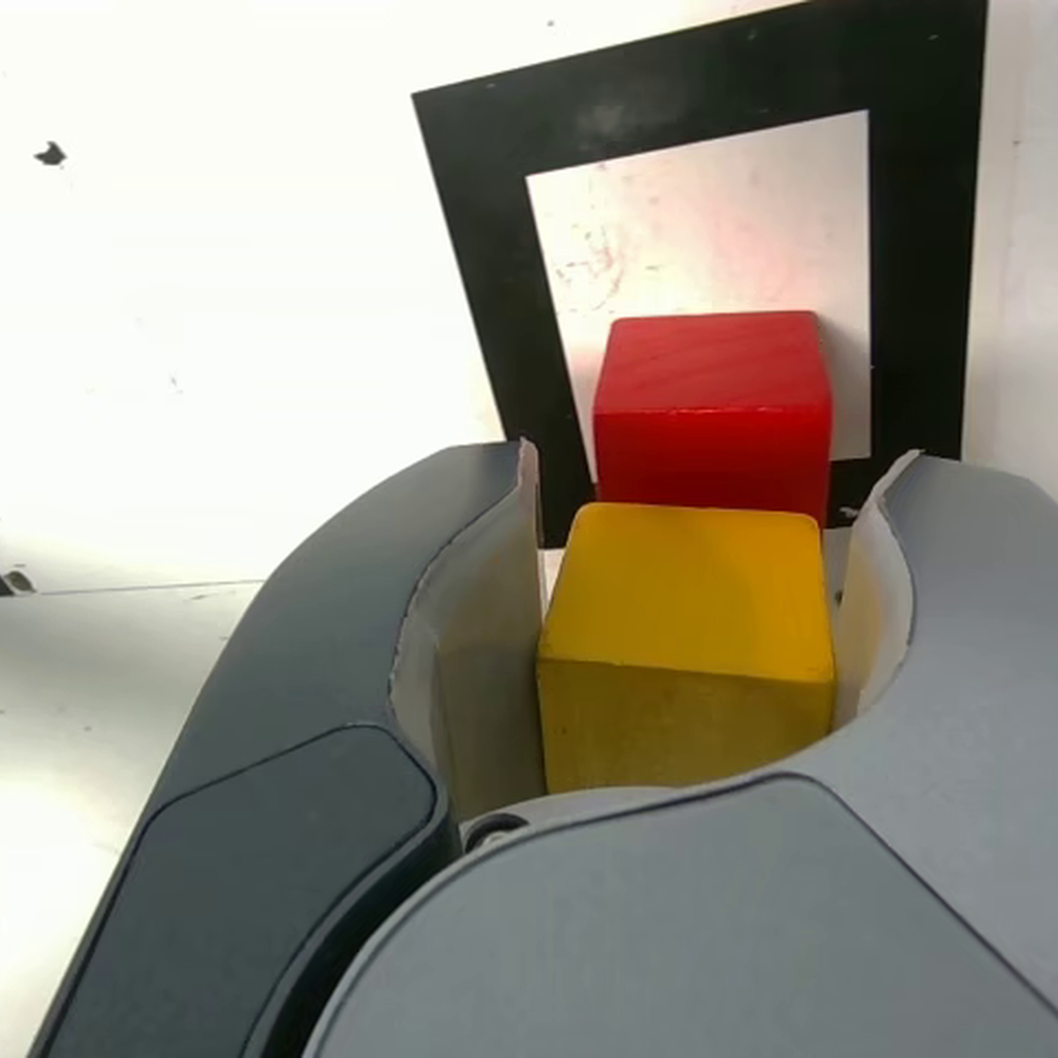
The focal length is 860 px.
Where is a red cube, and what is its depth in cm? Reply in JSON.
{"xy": [713, 413], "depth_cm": 14.2}
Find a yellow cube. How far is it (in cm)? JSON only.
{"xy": [684, 640], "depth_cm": 11.6}
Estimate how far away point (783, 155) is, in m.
0.153
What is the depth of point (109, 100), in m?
0.169
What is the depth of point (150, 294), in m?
0.193
